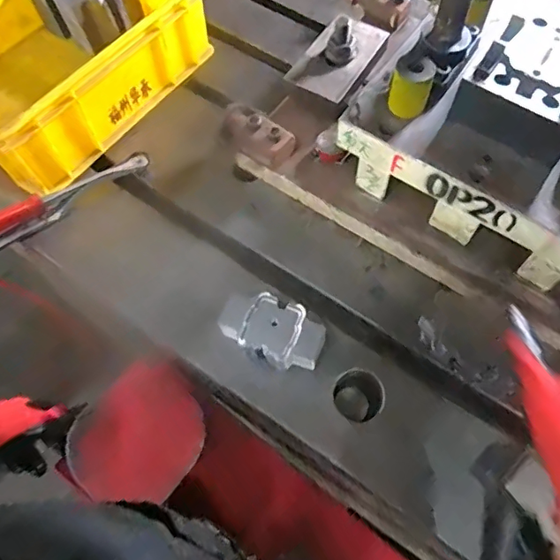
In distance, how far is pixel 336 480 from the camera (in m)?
0.55

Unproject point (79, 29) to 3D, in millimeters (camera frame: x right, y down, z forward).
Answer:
(-284, -356, 719)

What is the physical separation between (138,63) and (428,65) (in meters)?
0.39

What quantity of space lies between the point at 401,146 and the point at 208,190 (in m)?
0.27

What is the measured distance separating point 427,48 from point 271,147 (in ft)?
0.69

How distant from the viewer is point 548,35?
0.50 m

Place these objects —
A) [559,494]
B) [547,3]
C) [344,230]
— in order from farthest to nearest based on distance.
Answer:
[547,3] > [344,230] > [559,494]

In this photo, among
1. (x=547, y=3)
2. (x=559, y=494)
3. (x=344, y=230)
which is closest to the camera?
(x=559, y=494)

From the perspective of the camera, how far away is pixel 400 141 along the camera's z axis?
0.52 meters

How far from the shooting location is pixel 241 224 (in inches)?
25.76

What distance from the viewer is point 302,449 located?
1.825 feet

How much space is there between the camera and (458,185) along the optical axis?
0.50 meters

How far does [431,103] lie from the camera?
1.746 ft

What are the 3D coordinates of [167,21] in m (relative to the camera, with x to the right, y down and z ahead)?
(-0.147, -0.337, 0.650)

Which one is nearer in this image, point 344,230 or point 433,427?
point 433,427

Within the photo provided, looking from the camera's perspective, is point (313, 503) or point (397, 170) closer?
point (397, 170)

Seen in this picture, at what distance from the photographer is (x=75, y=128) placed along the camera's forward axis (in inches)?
26.34

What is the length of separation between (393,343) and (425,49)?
12.72 inches

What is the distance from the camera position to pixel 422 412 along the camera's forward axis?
0.54 metres

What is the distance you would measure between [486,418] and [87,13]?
720 mm

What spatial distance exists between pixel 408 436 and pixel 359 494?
0.07 meters

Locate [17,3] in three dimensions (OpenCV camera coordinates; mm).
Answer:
(-390, -413, 759)

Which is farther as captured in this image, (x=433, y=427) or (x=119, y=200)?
(x=119, y=200)
